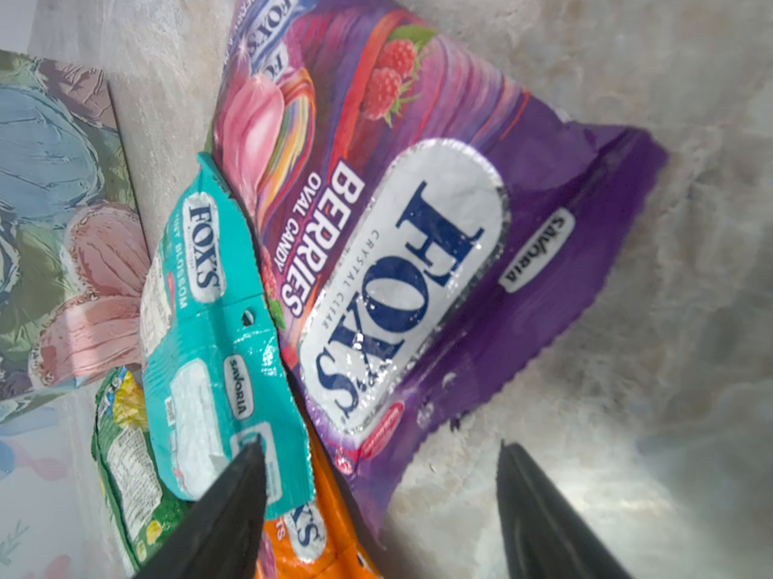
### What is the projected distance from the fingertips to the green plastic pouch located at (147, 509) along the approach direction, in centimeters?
Looks like 9.9 cm.

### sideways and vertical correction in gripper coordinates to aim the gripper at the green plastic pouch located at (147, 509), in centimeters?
Go 15.2 cm left and 17.7 cm down.

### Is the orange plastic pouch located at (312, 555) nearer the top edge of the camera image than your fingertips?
No.

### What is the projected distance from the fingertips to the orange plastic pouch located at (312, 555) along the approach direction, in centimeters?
Looks like 2.6 cm.

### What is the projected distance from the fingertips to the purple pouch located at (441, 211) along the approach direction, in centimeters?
Looks like 2.1 cm.

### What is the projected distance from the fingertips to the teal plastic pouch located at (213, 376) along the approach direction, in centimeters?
Looks like 4.9 cm.

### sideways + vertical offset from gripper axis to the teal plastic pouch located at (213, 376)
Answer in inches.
Go 2.4 in left and 0.8 in down.

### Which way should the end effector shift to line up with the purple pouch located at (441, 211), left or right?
For the purple pouch located at (441, 211), it's right.

